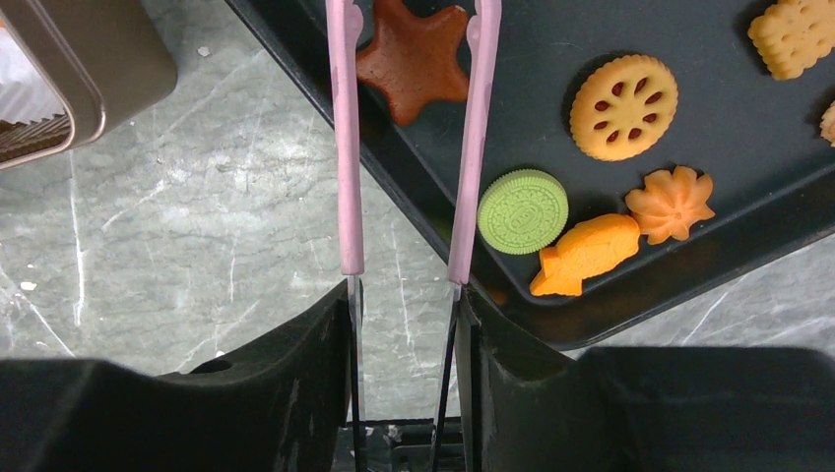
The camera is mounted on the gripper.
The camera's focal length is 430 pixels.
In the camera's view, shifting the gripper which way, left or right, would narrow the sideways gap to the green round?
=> right
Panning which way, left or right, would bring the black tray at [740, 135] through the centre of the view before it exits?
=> right
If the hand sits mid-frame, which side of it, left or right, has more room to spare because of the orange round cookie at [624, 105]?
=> left
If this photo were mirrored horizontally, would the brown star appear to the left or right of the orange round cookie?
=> right
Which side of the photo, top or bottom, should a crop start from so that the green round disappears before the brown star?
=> bottom
